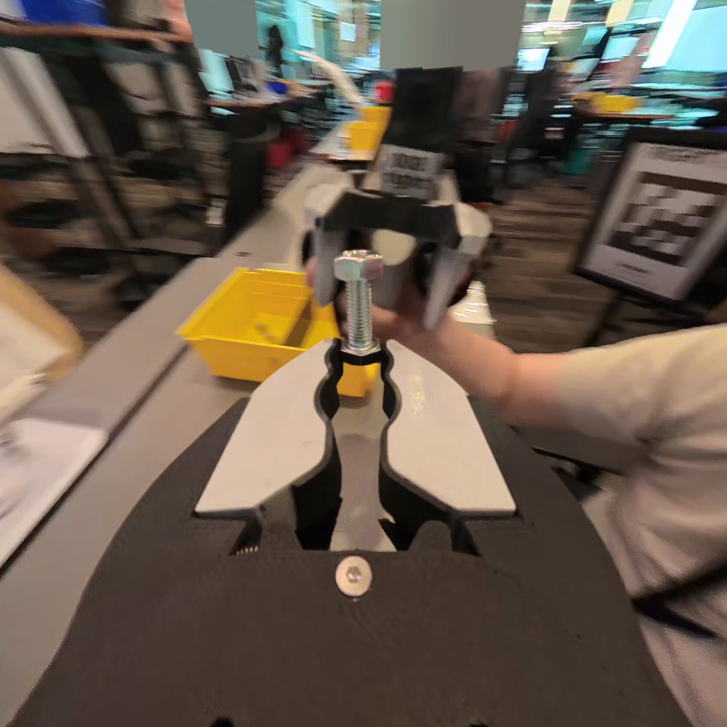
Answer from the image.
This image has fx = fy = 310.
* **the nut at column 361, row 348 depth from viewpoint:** 0.12 m.
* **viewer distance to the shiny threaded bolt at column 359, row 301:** 0.11 m.
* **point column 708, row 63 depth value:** 3.89 m.
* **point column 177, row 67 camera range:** 3.36 m.
